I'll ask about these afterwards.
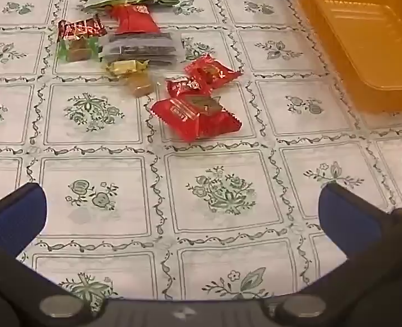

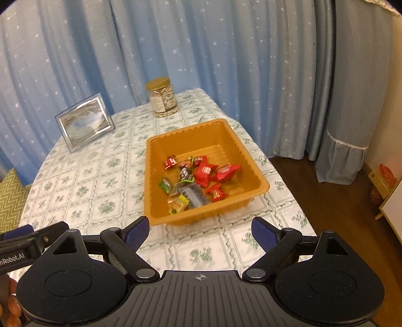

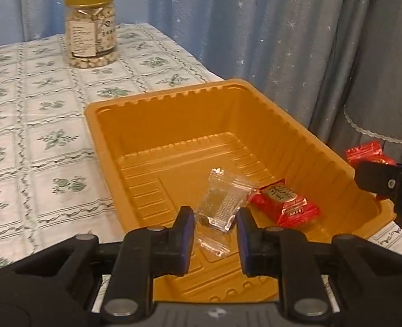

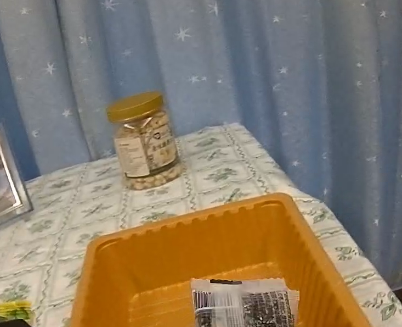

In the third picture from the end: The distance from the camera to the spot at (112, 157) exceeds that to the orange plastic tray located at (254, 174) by 240 millimeters.
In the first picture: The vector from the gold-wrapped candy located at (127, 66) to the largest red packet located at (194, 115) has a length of 96 millimeters.
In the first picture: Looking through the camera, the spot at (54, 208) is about 305 millimeters away.
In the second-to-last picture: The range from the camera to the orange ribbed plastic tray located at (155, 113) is 382 millimeters.
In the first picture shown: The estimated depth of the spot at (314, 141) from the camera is 379 millimeters.
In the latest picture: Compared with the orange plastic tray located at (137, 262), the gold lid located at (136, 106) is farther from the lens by 218 millimeters.
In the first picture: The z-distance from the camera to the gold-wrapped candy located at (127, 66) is 383 millimeters.
